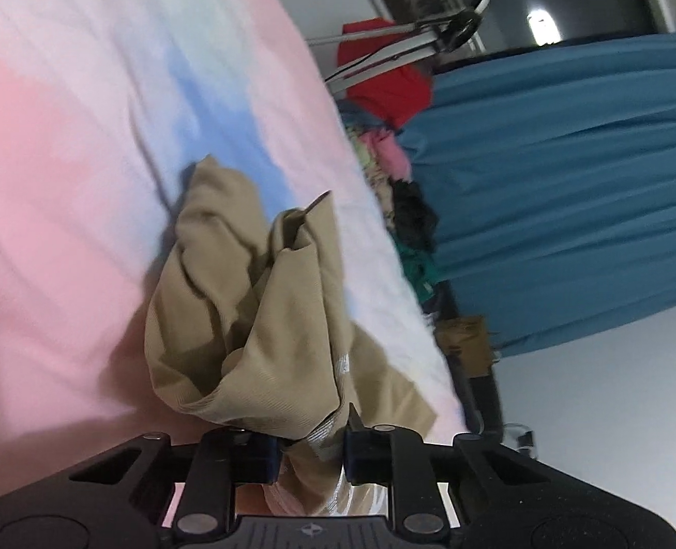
- Any idea how far the blue curtain located at (x=568, y=192) is from the pastel bedsheet located at (x=25, y=176)?
- 1.98 metres.
- Please estimate how far the spot at pixel (x=517, y=420) lies from the spot at pixel (x=396, y=163).
- 1.43 metres.
- What depth does the camera see the spot at pixel (x=396, y=163) at?
- 1.47 metres.
- Which is at less depth: the blue curtain located at (x=568, y=192) or the pastel bedsheet located at (x=25, y=176)?
- The pastel bedsheet.
- The spot at pixel (x=45, y=264) and the spot at pixel (x=118, y=128): distance?
- 0.09 metres.
- In this picture, how far from the camera is the spot at pixel (x=45, y=264)?
- 0.12 metres.
- Nearer to camera: the spot at pixel (x=422, y=151), or the spot at pixel (x=360, y=255)?
- The spot at pixel (x=360, y=255).
